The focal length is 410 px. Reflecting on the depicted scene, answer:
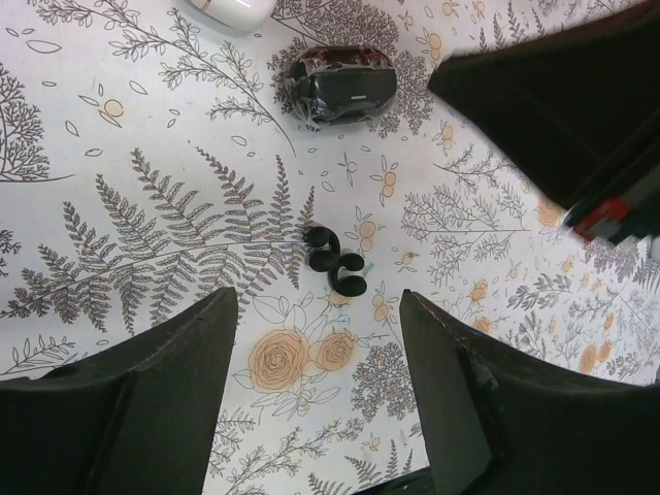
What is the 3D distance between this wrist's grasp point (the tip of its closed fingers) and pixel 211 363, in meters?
0.046

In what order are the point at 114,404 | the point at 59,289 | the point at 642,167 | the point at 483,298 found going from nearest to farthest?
1. the point at 114,404
2. the point at 642,167
3. the point at 59,289
4. the point at 483,298

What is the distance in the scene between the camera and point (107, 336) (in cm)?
19.1

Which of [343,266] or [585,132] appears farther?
[343,266]

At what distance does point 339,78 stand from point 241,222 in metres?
0.089

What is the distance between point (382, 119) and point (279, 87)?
0.071 m

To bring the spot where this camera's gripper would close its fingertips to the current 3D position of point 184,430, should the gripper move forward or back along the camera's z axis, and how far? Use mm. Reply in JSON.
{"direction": "back", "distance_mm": 52}

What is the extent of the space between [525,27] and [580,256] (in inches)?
9.23

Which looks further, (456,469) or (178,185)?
(178,185)

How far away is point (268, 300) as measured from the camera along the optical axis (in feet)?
0.766

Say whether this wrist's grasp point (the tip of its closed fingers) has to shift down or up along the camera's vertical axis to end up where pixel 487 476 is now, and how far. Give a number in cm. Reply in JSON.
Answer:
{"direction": "down", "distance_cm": 2.5}

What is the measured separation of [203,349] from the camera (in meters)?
0.112

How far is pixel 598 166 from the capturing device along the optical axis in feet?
0.456

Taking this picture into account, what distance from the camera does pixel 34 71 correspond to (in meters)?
0.160

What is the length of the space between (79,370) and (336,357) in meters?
0.205

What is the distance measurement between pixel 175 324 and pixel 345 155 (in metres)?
0.166

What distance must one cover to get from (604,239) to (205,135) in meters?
0.175

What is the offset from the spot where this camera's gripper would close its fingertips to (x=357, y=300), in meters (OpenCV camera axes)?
(0.025, 0.015, 0.119)

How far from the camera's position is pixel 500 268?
34.5cm

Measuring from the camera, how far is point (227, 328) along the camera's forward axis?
0.140m

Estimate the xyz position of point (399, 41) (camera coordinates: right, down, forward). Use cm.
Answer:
(4.9, -13.1, 25.1)

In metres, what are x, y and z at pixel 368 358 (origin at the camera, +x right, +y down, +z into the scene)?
(0.033, 0.075, 0.283)

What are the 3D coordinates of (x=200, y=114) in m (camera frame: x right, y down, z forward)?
(-0.059, -0.066, 0.197)

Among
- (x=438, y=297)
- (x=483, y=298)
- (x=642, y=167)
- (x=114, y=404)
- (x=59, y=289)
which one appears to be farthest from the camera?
(x=483, y=298)

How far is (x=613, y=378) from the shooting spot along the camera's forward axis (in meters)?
0.515

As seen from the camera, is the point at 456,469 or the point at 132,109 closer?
the point at 456,469

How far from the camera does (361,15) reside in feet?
0.766
